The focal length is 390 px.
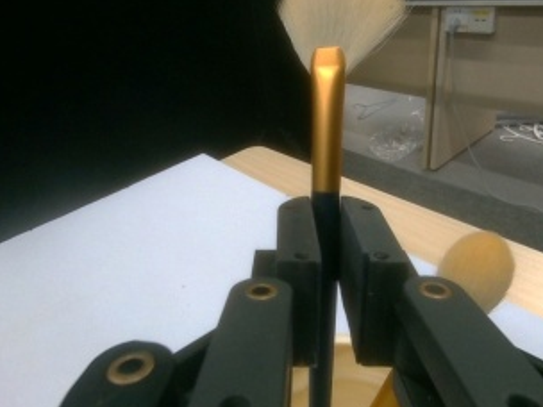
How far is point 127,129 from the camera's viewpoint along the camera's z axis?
0.809 m

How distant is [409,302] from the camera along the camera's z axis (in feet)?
0.219

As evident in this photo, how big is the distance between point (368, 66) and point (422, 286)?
199.3 centimetres

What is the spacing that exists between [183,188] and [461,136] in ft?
5.730

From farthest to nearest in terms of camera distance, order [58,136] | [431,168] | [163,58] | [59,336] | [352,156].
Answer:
[352,156]
[431,168]
[163,58]
[58,136]
[59,336]

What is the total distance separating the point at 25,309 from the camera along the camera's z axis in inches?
14.38

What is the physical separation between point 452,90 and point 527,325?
61.30 inches

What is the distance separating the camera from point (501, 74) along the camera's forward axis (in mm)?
1429

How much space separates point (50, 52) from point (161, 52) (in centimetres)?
23.2

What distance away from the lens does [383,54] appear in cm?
178.9

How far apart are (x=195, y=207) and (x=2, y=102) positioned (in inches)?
16.05

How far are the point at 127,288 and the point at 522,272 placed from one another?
36.4cm

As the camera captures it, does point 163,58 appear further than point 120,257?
Yes

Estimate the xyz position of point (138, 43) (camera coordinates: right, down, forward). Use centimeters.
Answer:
(-26.8, -32.3, 79.4)

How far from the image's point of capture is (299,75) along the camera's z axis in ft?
4.052

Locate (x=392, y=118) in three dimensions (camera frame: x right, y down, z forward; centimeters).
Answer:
(77.5, -54.3, 245.3)

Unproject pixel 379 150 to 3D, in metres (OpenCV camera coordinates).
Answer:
(0.607, -0.295, 2.149)

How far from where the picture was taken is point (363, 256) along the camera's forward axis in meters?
0.077

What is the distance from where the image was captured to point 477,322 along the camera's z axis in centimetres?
6.0

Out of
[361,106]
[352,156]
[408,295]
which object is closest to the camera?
[408,295]

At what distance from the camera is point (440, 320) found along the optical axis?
0.199ft

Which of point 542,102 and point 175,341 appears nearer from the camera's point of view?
point 175,341

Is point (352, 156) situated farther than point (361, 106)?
No
